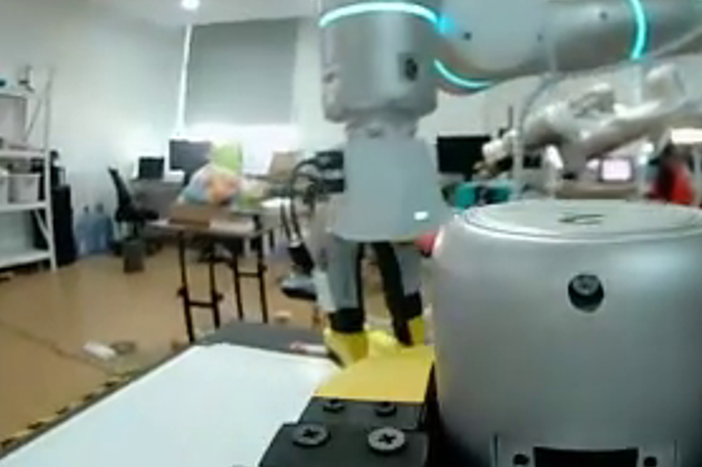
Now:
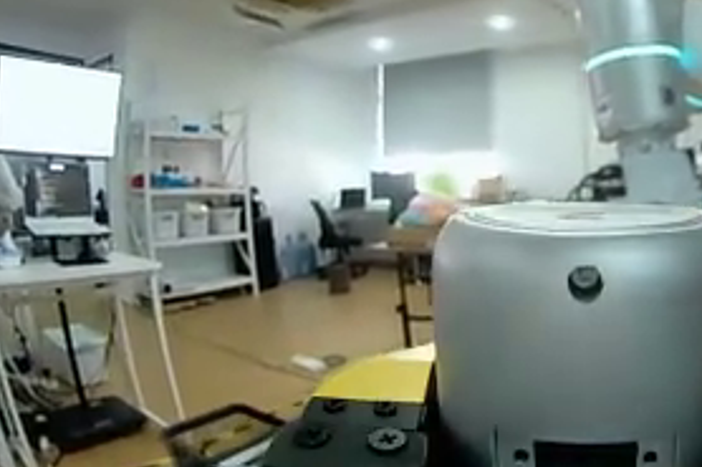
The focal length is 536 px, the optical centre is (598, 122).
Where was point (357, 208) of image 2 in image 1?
[154, 178]
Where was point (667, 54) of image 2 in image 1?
[418, 15]
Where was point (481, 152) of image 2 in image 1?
[279, 126]
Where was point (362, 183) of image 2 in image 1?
[161, 151]
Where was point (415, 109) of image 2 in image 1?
[219, 76]
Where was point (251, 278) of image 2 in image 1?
[48, 253]
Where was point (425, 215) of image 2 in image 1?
[208, 191]
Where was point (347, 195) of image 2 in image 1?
[145, 164]
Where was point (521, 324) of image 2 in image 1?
moved
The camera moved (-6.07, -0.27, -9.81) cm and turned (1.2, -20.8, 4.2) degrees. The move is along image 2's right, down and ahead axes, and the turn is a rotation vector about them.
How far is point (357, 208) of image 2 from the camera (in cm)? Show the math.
Same point in image 1: (154, 178)
Lens distortion: too large to triangulate
Depth ≈ 548.1 cm
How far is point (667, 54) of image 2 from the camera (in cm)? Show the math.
Same point in image 1: (418, 15)
Lens distortion: too large to triangulate
Depth ≈ 52.0 cm
